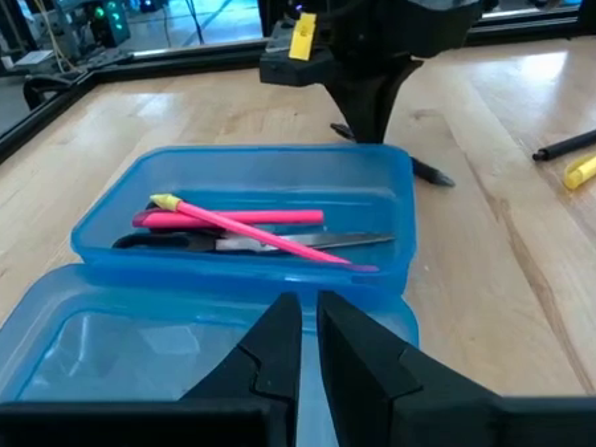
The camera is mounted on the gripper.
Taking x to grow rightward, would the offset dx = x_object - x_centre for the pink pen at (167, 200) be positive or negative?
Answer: negative
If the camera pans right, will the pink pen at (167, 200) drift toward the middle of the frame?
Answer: no
